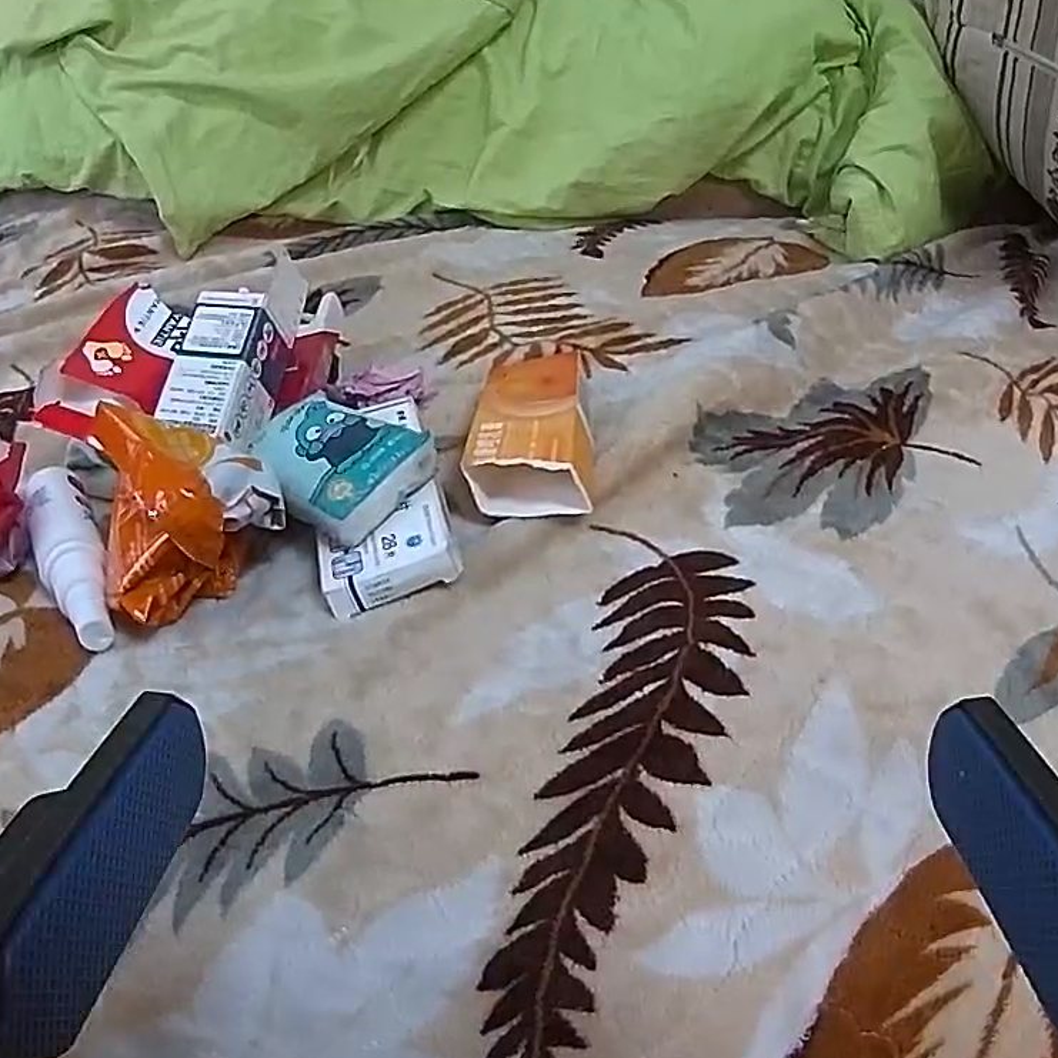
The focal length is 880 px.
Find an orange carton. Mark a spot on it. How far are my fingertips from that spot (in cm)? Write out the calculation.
Where the fingertips would meet: pixel (574, 684), depth: about 12.9 cm
Orange carton: pixel (533, 434), depth: about 37.1 cm
Forward = object depth - fingertip depth = 37.1 - 12.9 = 24.2 cm
Right of the fingertips: about -1.6 cm
Down from the fingertips: about -4.0 cm
Distance = sqrt(forward^2 + right^2 + down^2) = sqrt(24.2^2 + (-1.6)^2 + (-4.0)^2) = 24.6 cm
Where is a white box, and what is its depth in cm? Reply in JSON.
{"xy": [391, 566], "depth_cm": 31.2}
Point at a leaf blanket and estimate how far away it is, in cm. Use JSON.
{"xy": [726, 627], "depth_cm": 30.9}
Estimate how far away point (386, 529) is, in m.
0.328
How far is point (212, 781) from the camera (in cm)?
23.8
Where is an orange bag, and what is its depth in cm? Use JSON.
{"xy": [162, 521], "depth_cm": 27.6}
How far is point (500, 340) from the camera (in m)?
0.510
